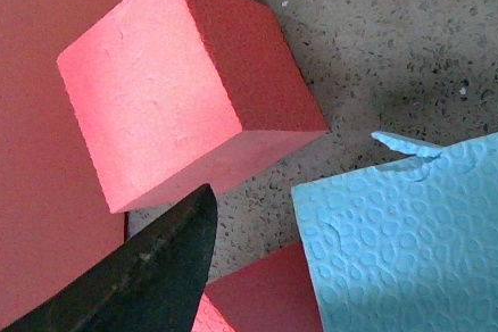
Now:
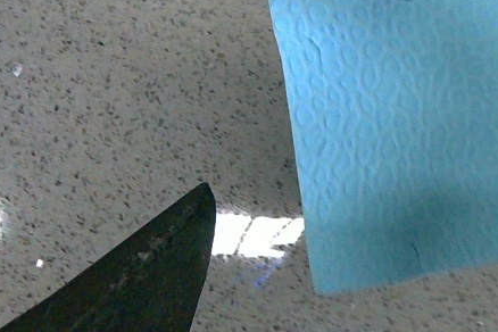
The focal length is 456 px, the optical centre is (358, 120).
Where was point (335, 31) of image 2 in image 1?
moved
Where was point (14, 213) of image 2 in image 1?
out of view
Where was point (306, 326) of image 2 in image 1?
out of view
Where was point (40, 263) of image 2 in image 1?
out of view
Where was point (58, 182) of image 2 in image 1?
out of view
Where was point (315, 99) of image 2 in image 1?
moved
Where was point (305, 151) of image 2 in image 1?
moved
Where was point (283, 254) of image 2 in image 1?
out of view
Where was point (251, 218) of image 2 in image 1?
out of view
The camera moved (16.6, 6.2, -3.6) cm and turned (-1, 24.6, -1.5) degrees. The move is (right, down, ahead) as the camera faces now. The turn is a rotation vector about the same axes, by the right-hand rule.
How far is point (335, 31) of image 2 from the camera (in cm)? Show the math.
Same point in image 1: it moved, so can't triangulate
Estimated depth ≈ 9.1 cm
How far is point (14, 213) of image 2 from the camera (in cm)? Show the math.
Same point in image 1: out of view, so can't triangulate
Estimated depth ≈ 19.8 cm
